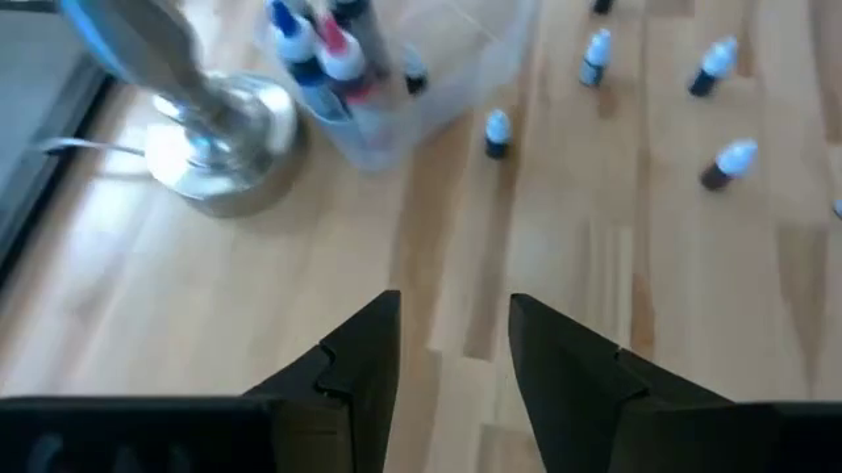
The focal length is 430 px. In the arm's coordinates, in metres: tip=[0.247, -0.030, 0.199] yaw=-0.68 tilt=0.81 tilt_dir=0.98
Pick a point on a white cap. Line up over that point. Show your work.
White cap: pixel (734, 159)
Going straight down, the gripper lands at: (468, 399)
Error right in the picture ≈ 0.187 m
Error up in the picture ≈ 0.145 m
Picture right, in the arm's axes = (cos(yaw), sin(yaw)) = (cos(-0.68), sin(-0.68)) = (0.778, -0.629)
Picture up, in the arm's axes = (-sin(yaw), cos(yaw)) = (0.629, 0.778)
Move = error right · picture right + error up · picture up = 0.187 · (0.778, -0.629) + 0.145 · (0.629, 0.778) = (0.237, -0.005) m
Goal = tip + move = (0.247, -0.030) + (0.237, -0.005) = (0.484, -0.035) m
Distance to move = √(0.237² + (-0.005)²) = 0.237 m
Lined up to begin with (within 0.02 m)? 0.237 ≥ 0.02, so no
